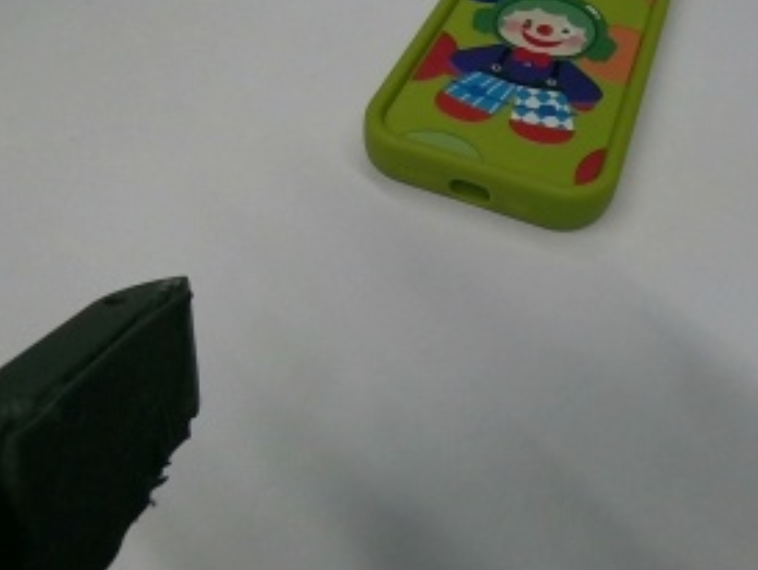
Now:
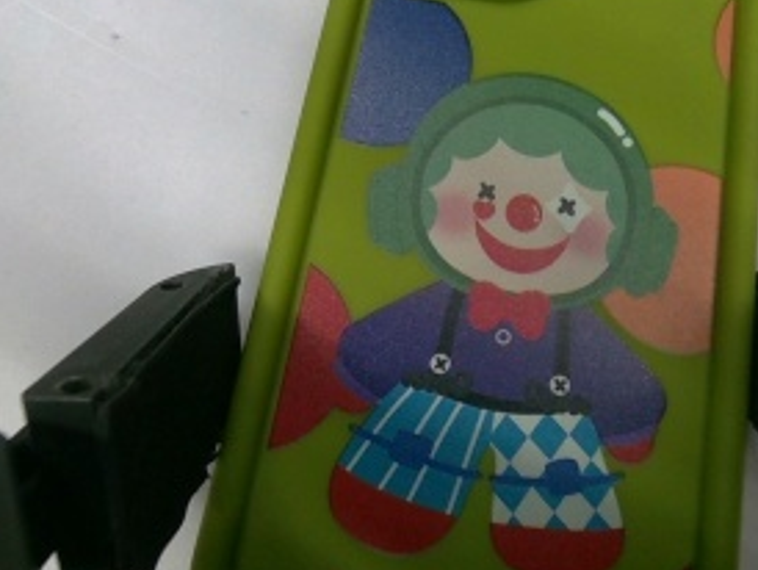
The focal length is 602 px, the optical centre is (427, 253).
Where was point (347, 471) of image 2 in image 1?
[445, 93]
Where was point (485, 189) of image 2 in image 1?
[528, 20]
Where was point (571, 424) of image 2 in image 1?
[554, 94]
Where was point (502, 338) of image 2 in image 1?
[527, 64]
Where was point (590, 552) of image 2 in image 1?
[556, 135]
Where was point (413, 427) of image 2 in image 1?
[480, 84]
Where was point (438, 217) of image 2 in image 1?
[504, 25]
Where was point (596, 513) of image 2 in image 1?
[561, 123]
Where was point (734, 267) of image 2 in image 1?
[642, 58]
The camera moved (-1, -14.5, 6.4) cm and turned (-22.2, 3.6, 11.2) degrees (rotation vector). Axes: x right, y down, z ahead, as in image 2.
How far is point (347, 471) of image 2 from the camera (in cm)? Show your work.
Same point in image 1: (445, 93)
Lens distortion: small
With the camera's turn undone = (445, 93) rotated by (22.2, -3.6, -11.2) degrees = (342, -197)
Parallax in y = -197 - 471 = -668 px
Pixels from centre = -197 - 253 = -450 px
Depth = (focal length * move down - pixels from centre * move ahead) / parallax = (602 * (-14.5) - (-450) * 6.4) / (-668) = (-8729 - (-2880)) / (-668) = -5849 / (-668) = 8.8 cm
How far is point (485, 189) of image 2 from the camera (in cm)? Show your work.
Same point in image 1: (528, 20)
Lens distortion: small
With the camera's turn undone = (528, 20) rotated by (22.2, -3.6, -11.2) degrees = (425, -329)
Parallax in y = -329 - 189 = -518 px
Pixels from centre = -329 - 253 = -582 px
Depth = (focal length * move down - pixels from centre * move ahead) / parallax = (602 * (-14.5) - (-582) * 6.4) / (-518) = (-8729 - (-3724.8)) / (-518) = -5004.2 / (-518) = 9.7 cm
